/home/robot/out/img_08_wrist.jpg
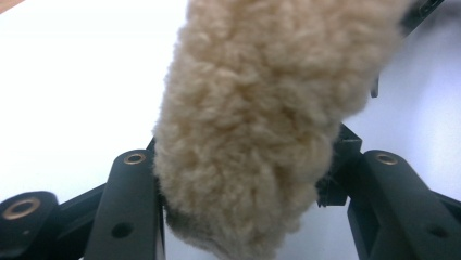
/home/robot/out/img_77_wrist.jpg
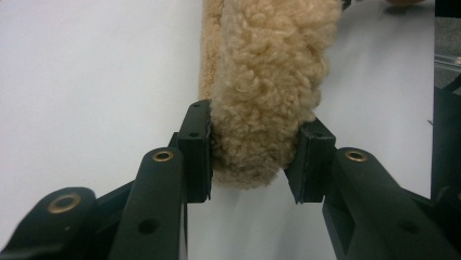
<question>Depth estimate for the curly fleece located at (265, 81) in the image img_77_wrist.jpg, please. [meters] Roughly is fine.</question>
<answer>0.08 meters</answer>
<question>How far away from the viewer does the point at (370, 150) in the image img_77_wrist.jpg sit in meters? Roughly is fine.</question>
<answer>0.16 meters</answer>
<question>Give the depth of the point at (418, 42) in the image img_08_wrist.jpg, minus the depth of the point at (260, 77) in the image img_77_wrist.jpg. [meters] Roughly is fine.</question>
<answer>0.12 meters</answer>
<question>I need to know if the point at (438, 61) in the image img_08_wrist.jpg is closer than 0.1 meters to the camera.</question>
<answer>no</answer>
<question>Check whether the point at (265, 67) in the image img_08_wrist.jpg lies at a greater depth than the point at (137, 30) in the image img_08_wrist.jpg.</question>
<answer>no</answer>
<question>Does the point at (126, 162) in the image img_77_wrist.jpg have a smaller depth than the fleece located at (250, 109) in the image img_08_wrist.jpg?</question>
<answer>no</answer>
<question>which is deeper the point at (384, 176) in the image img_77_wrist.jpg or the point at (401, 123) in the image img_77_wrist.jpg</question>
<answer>the point at (401, 123) in the image img_77_wrist.jpg</answer>
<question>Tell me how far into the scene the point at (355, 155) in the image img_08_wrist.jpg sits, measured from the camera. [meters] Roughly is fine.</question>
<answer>0.08 meters</answer>
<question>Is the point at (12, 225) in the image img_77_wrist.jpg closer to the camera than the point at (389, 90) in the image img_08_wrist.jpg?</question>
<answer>yes</answer>
